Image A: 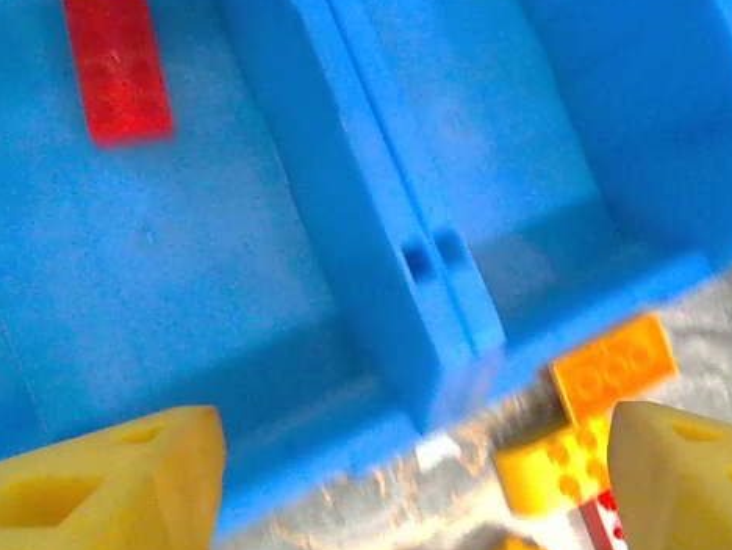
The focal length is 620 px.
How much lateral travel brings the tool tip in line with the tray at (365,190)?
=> Left by 1.4 cm
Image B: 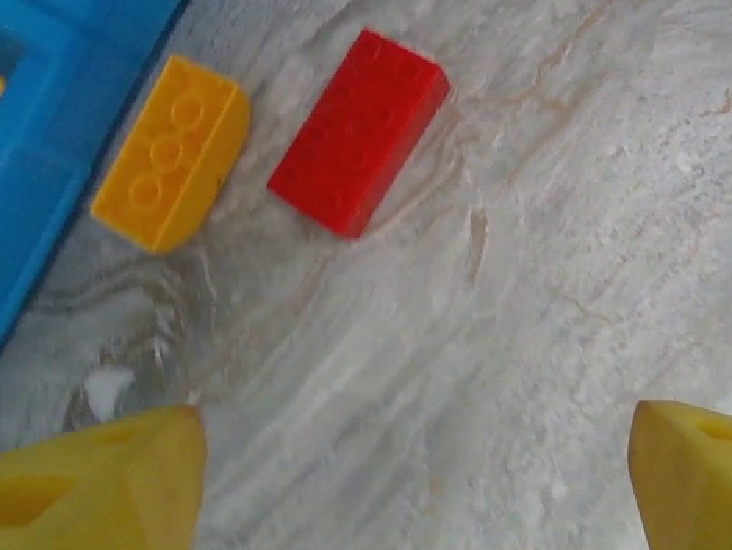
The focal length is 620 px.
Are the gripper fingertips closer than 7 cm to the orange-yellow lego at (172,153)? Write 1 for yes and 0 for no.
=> 0
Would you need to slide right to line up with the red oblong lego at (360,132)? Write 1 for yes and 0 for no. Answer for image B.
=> 0
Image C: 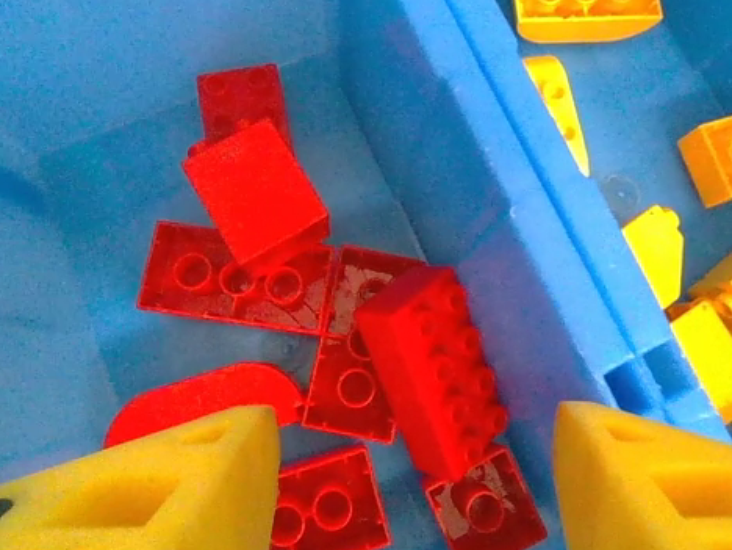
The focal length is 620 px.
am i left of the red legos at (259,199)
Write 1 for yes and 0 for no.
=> 0
